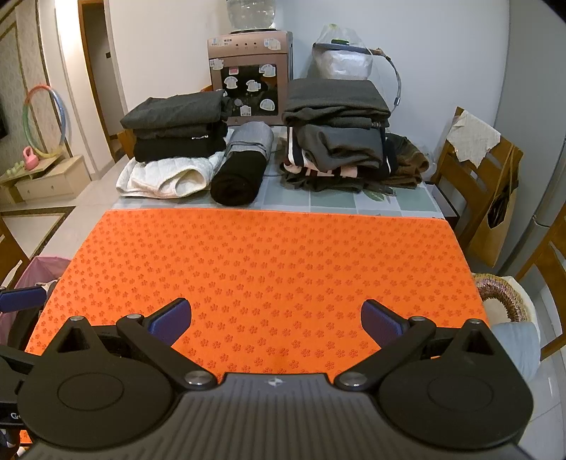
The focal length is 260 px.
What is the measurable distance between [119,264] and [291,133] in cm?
46.0

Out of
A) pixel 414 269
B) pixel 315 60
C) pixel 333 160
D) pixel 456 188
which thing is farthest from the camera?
pixel 456 188

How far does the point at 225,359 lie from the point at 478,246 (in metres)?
0.933

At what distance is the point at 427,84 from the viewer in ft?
2.883

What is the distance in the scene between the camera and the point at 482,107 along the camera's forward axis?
0.880 meters

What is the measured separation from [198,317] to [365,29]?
1.136 meters

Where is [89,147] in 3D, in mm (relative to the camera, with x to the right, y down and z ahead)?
(-2055, -994, 2205)

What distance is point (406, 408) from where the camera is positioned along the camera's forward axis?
0.042m

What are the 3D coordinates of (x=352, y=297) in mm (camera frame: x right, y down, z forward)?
(112, 87, 373)

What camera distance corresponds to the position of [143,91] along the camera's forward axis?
1.026 meters

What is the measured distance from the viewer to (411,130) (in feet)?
3.418

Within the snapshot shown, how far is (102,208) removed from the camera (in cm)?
200.1

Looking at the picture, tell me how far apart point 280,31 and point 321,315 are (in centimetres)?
82.0

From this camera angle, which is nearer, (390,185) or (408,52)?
(390,185)

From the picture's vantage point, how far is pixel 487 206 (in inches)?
28.91

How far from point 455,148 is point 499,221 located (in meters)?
0.453

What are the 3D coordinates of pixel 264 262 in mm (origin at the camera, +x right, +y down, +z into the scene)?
(-22, 40, 431)

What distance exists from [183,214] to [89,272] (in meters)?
0.236

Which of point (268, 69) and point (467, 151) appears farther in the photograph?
point (467, 151)

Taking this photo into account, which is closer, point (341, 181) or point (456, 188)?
point (341, 181)

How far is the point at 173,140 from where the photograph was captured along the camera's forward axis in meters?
0.574

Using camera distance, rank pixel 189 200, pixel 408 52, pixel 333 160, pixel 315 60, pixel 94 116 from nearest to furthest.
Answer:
pixel 333 160 → pixel 189 200 → pixel 315 60 → pixel 408 52 → pixel 94 116

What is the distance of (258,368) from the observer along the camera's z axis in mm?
301
